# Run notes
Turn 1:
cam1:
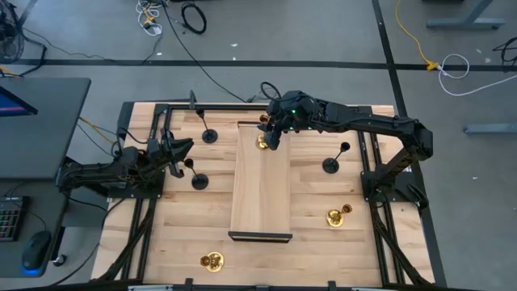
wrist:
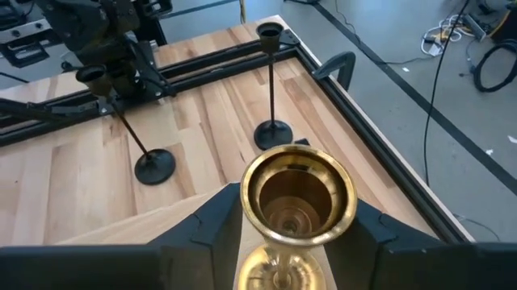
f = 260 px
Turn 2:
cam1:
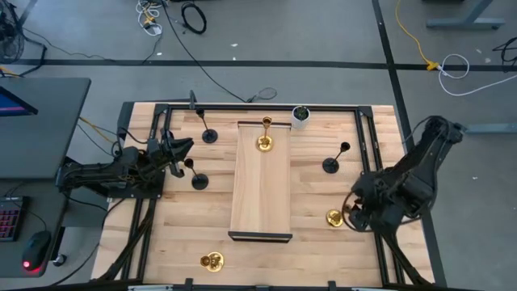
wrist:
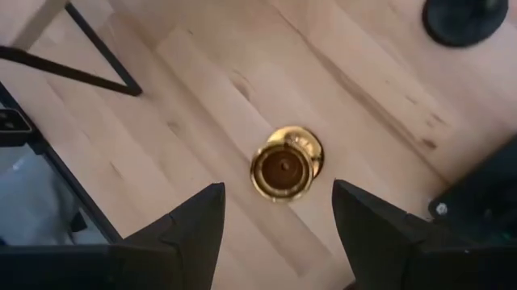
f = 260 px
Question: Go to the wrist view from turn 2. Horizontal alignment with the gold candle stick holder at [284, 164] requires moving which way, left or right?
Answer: Right.

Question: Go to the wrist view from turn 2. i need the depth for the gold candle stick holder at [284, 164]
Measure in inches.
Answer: 11.1 inches.

